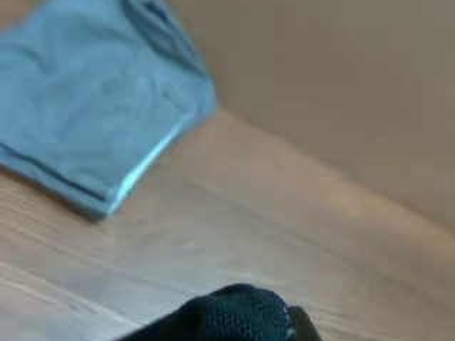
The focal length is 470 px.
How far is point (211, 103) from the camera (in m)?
0.71
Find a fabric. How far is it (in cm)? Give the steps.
Position in the image: (76, 94)
Opposite edges: (4, 165), (166, 4)
Apparent size = sqrt((166 - 4)^2 + (165 - 4)^2) = 228 px
Real size ≈ 28.9 cm
Depth = focal length * real size / apparent size = 470 * 28.9 / 228 = 59.6 cm
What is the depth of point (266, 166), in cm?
76.0
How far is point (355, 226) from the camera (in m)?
0.78
